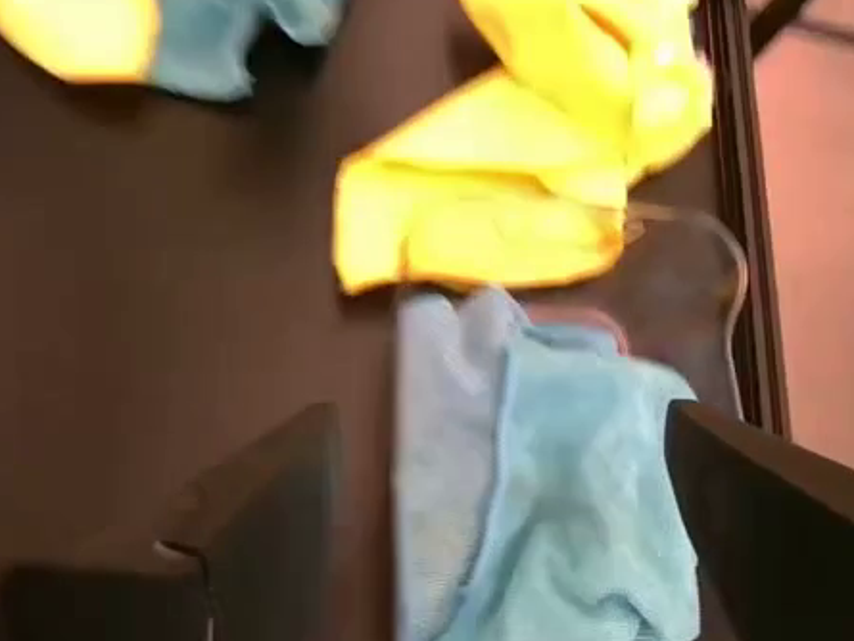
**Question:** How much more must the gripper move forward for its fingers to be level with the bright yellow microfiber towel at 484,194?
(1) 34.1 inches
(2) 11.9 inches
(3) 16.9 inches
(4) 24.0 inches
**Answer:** 2

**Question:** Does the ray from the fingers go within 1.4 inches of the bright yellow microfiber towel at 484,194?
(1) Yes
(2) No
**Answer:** 1

